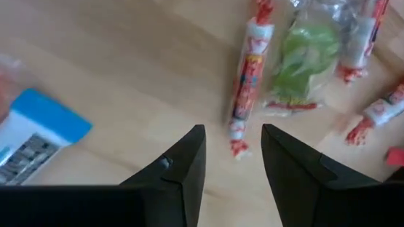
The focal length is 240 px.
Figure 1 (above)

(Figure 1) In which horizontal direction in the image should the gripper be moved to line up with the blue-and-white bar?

Left.

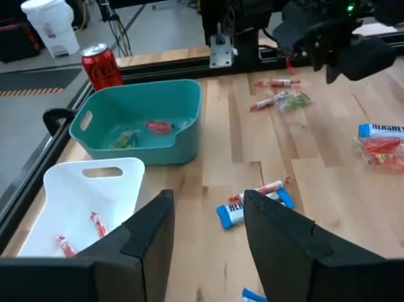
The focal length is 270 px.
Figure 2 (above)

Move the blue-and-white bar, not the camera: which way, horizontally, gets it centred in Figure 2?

Left.

